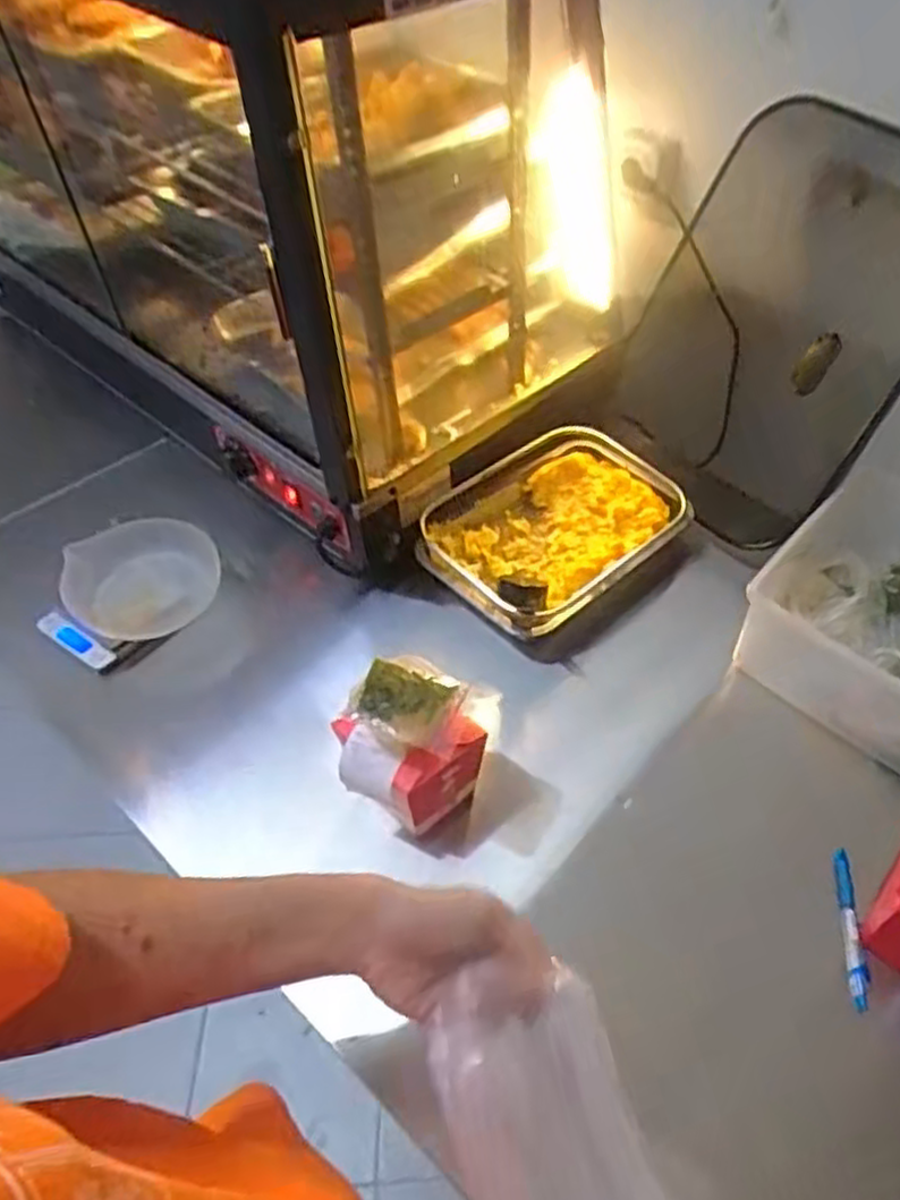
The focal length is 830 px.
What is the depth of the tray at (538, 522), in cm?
99.1
